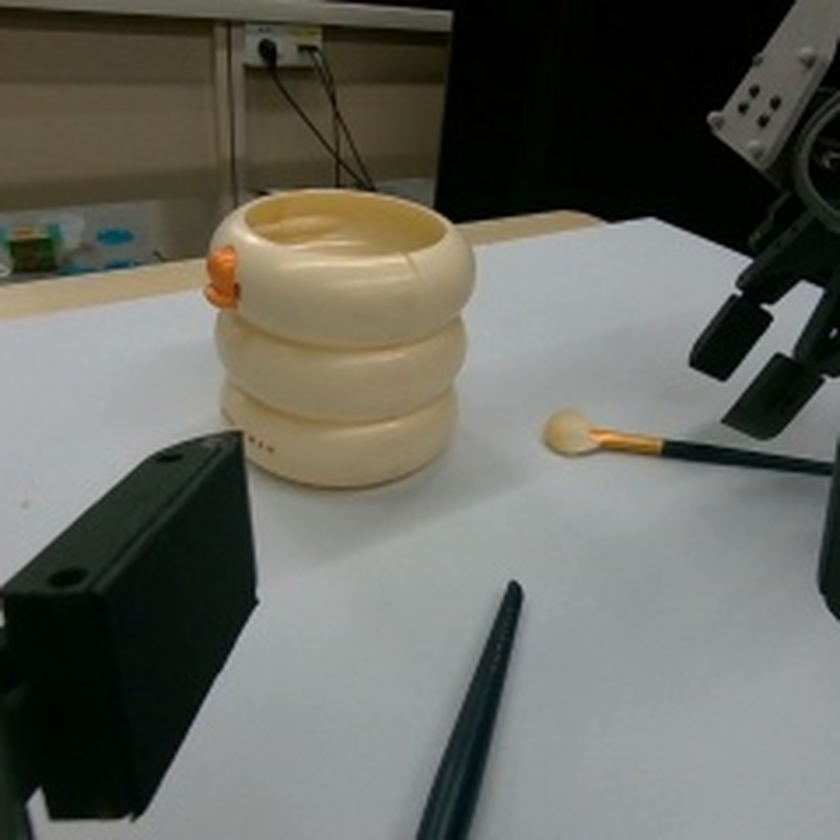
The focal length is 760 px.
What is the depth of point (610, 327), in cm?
49.2
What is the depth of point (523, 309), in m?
0.50
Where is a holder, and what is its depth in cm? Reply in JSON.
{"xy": [341, 330], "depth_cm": 26.8}
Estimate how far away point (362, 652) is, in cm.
24.6
